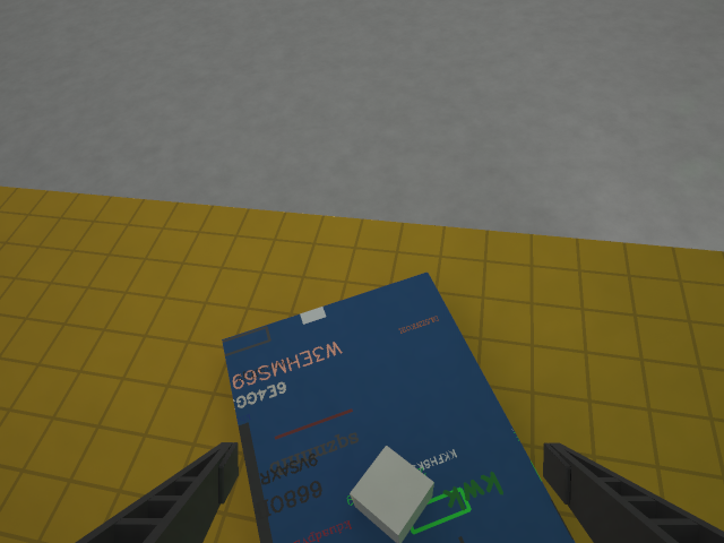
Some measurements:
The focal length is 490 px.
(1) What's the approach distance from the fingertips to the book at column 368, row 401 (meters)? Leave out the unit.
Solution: 0.133
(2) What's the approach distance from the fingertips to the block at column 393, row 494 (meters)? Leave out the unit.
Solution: 0.074
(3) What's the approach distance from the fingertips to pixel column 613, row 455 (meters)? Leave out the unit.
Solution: 0.122
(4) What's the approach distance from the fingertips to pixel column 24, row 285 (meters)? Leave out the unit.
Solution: 0.239
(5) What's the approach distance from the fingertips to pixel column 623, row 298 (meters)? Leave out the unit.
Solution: 0.186
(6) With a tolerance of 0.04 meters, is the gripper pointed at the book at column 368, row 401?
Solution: Yes.
